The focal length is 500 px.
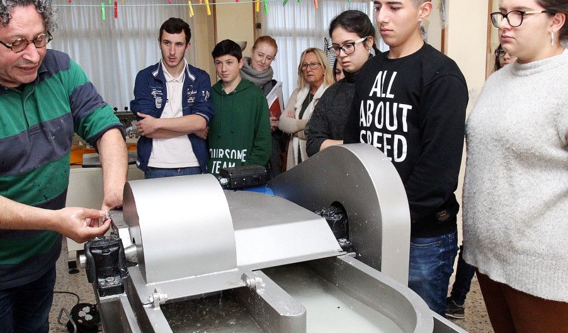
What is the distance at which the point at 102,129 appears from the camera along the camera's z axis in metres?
1.33

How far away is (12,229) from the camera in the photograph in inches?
47.7

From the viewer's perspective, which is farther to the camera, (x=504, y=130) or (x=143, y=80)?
(x=143, y=80)

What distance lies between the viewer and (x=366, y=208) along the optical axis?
90 centimetres

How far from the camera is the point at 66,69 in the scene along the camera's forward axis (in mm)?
1309

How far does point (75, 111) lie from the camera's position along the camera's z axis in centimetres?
133

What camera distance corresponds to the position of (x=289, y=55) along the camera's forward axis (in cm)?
698

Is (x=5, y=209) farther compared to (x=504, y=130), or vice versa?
(x=504, y=130)

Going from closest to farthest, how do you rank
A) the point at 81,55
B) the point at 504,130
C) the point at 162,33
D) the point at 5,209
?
the point at 5,209
the point at 504,130
the point at 162,33
the point at 81,55

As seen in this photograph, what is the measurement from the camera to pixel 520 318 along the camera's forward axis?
4.01ft

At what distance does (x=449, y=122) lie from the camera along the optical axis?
4.08 feet

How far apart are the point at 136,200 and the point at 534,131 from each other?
867mm

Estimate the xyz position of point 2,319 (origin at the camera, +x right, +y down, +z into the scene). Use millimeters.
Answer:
(-717, 389, 1252)

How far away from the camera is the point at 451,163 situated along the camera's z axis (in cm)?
125

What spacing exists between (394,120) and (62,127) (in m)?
0.86

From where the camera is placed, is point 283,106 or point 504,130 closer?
point 504,130

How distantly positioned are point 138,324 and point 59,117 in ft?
2.37

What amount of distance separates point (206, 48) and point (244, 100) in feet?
12.6

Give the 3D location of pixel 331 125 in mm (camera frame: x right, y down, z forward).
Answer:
(196, -167, 2073)

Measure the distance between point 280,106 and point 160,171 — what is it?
1.29 meters

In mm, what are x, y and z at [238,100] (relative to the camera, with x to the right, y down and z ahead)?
(-248, -356, 2718)

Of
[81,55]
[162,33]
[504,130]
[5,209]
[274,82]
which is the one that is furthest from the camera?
[81,55]

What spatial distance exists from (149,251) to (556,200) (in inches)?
35.6
